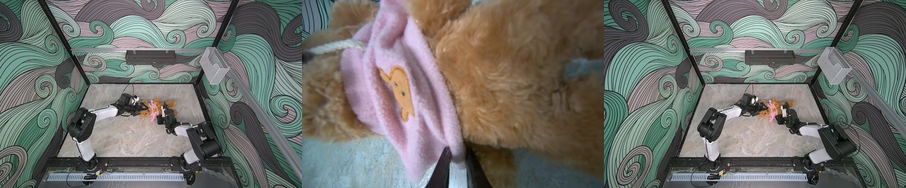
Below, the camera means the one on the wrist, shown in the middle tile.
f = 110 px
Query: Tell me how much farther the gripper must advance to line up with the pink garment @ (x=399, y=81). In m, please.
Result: 0.008
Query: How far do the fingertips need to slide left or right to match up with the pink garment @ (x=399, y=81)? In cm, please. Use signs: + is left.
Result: 3.9
